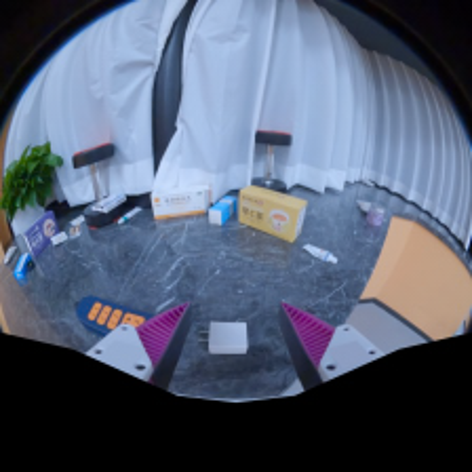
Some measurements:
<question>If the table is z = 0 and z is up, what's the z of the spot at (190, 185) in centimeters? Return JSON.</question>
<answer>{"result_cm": 8.3}</answer>
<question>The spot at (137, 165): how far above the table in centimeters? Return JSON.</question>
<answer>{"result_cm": 16.8}</answer>
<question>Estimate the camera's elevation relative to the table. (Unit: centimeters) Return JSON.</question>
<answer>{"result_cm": 26.1}</answer>
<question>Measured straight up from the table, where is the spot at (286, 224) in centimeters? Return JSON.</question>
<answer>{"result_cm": 4.6}</answer>
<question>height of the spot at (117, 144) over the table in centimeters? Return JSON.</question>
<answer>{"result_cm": 25.1}</answer>
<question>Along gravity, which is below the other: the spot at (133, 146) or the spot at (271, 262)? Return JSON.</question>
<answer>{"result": "spot at (271, 262)"}</answer>
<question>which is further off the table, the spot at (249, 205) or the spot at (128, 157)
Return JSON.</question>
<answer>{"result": "spot at (128, 157)"}</answer>
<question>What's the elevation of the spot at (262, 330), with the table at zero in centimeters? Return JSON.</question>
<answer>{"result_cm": 0.0}</answer>
